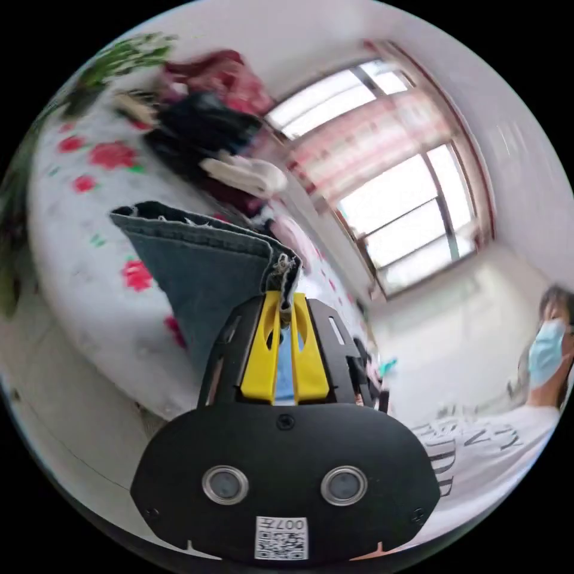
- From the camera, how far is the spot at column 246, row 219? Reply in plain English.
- It's 593 mm away.
